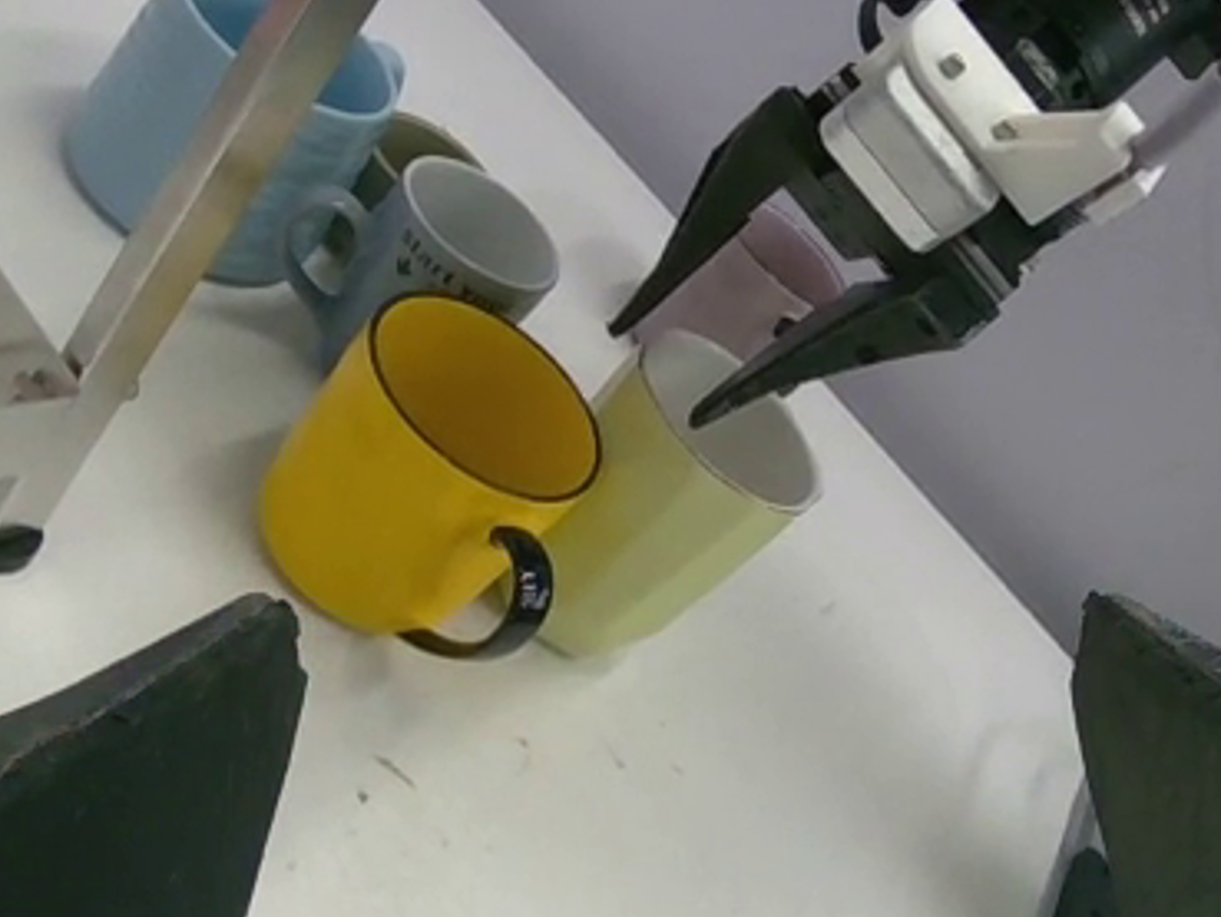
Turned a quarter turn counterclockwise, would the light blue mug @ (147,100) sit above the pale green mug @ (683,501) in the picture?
no

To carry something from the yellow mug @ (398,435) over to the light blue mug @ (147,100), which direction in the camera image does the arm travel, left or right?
left

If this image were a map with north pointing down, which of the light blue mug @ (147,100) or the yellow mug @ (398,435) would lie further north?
the yellow mug

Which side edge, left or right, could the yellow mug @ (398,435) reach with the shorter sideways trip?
left

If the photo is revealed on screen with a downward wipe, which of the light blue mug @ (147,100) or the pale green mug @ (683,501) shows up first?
the light blue mug

